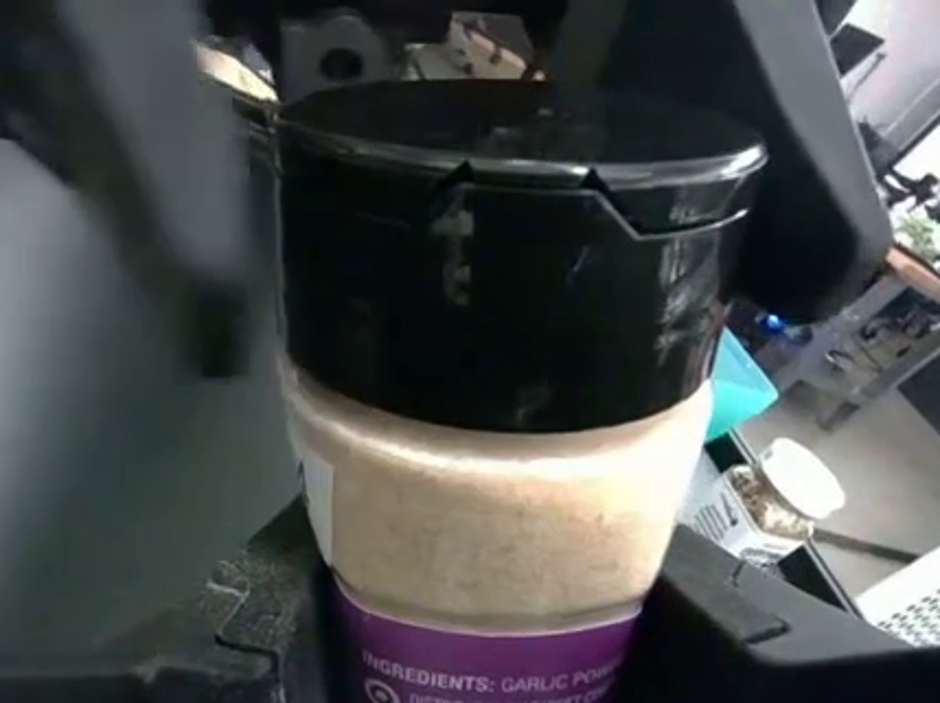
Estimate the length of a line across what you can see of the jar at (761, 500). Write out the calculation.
Physical size: about 5.1 cm
Endpoints: (730, 469), (802, 541)
Apparent size = sqrt((802 - 730)^2 + (541 - 469)^2) = 102 px
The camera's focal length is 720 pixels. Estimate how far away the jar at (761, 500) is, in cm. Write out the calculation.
Depth = focal length * physical size / apparent size = 720 * 5.1 / 102 = 36.0 cm
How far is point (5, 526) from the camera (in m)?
0.247
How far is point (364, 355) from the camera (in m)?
0.063
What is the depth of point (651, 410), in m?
0.064
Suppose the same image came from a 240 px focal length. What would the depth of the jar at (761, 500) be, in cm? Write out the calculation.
Depth = focal length * physical size / apparent size = 240 * 5.1 / 102 = 12.0 cm
